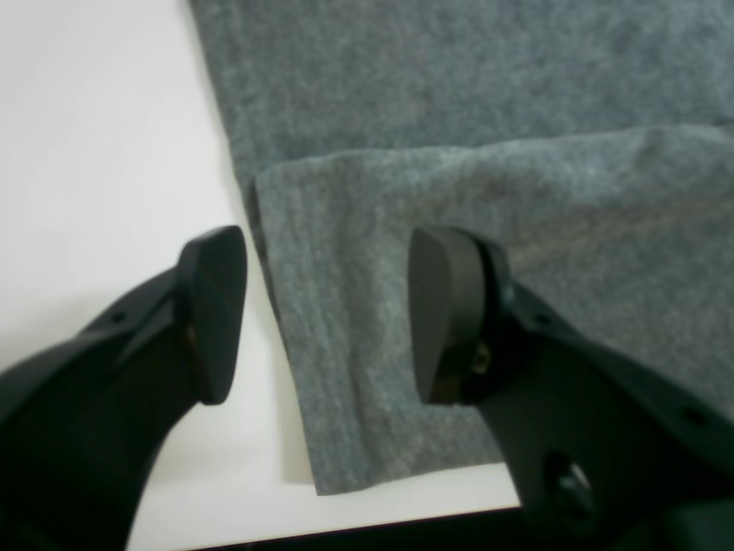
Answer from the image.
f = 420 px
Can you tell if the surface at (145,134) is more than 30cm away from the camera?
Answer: no
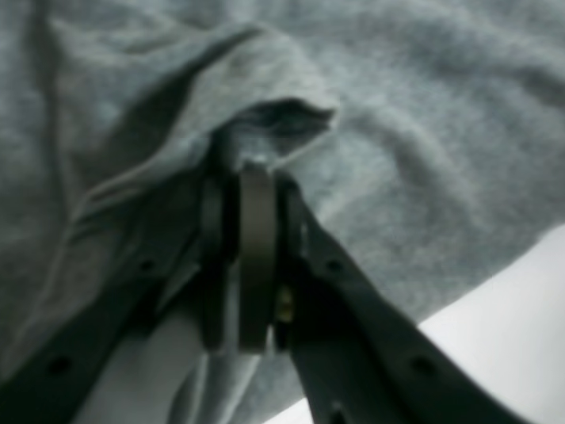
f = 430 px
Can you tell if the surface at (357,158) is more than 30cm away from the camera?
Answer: no
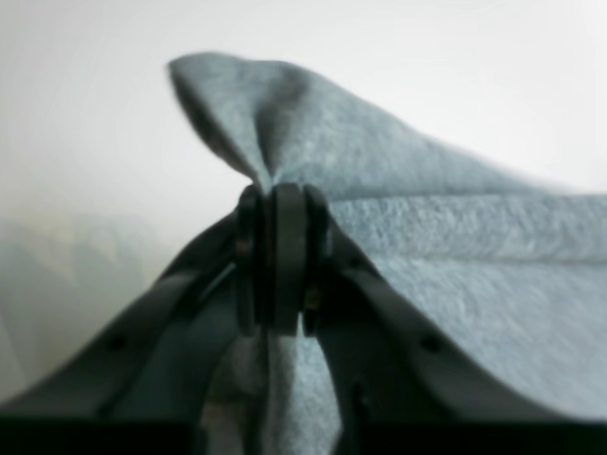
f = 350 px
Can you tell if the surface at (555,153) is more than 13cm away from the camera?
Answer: yes
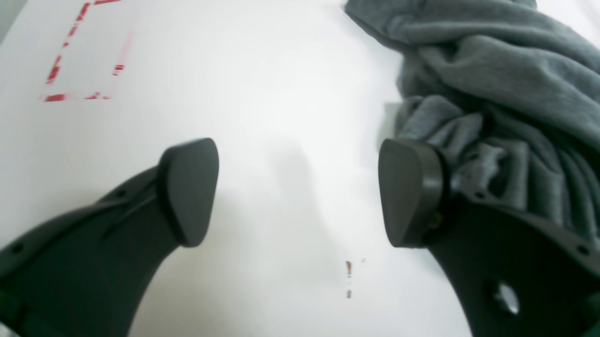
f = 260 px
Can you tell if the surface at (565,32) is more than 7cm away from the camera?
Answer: yes
